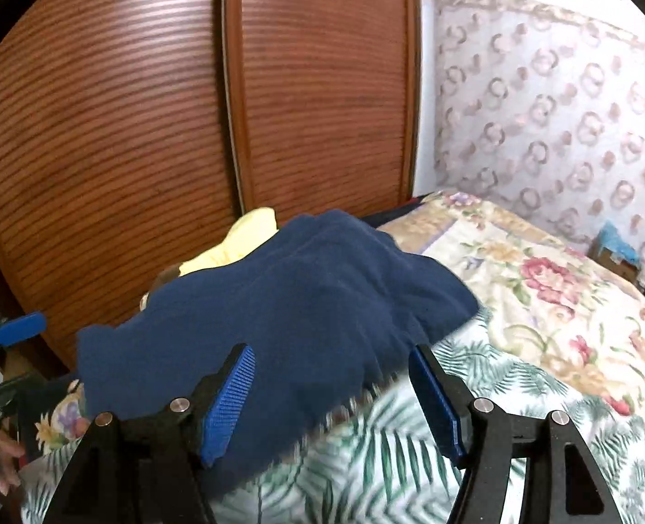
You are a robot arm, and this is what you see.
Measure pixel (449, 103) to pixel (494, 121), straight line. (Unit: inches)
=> 13
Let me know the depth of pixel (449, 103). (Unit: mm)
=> 1545
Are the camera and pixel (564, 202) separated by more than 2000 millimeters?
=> Nope.
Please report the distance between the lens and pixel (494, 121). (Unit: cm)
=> 136
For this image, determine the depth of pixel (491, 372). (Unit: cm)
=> 38
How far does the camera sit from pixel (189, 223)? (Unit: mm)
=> 794
